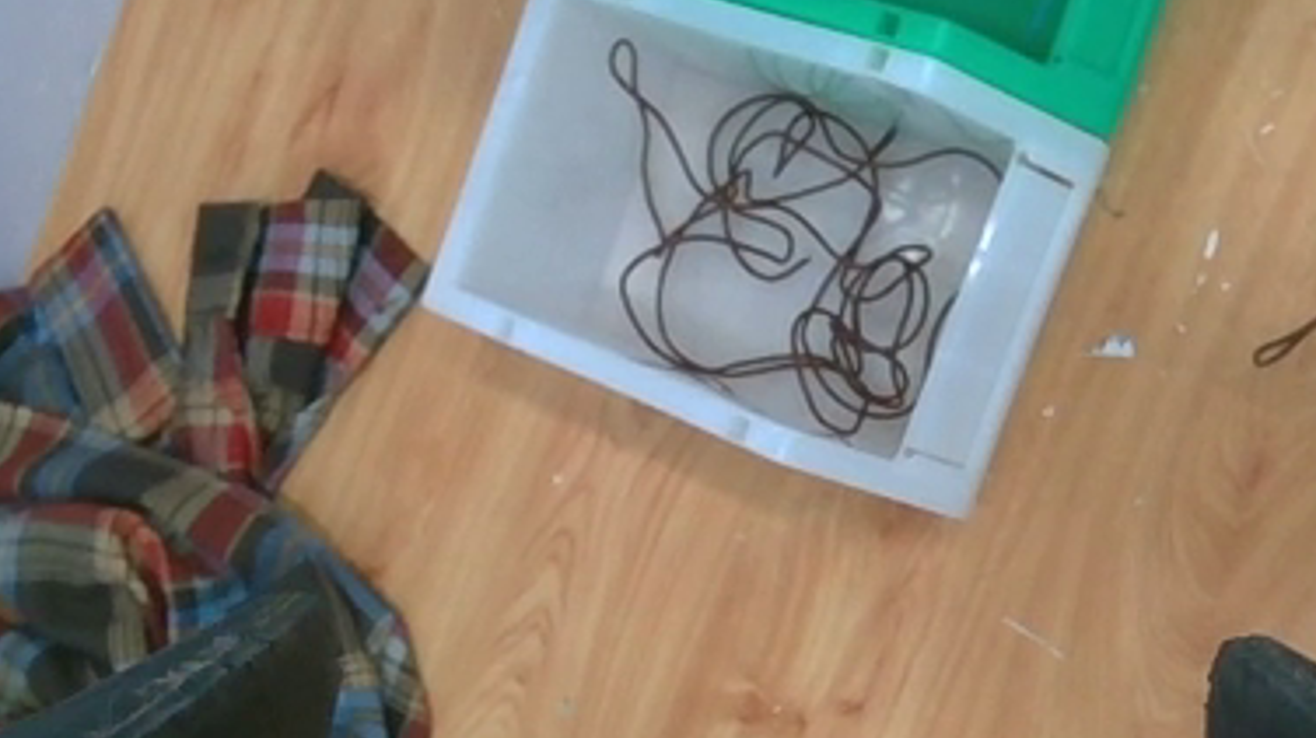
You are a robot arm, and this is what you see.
1. To get the green plastic bin at (1027, 5) onto the white plastic bin at (554, 222), is the required image direction down or up?
down
2. Would the white plastic bin at (554, 222) be narrow enough to fit between fingers spread 3 inches apart?
no
3. is the green plastic bin at (1027, 5) left or right of the white plastic bin at (554, 222) in this picture?
right
